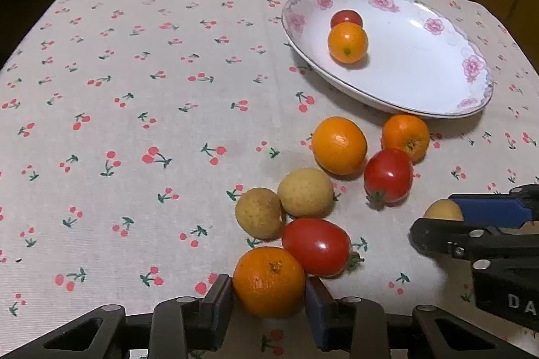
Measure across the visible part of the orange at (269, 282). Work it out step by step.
Actual span ≈ 3.3 cm
Edges: (269, 246), (269, 318)
Apparent span = 318 - 246 = 72 px
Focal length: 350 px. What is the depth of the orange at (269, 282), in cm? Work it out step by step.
Depth = focal length * actual span / apparent span = 350 * 3.3 / 72 = 16.0 cm
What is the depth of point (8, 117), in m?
0.207
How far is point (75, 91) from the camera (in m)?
0.225
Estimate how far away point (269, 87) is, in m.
0.244
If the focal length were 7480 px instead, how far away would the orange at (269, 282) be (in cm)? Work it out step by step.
Depth = focal length * actual span / apparent span = 7480 * 3.3 / 72 = 342.8 cm
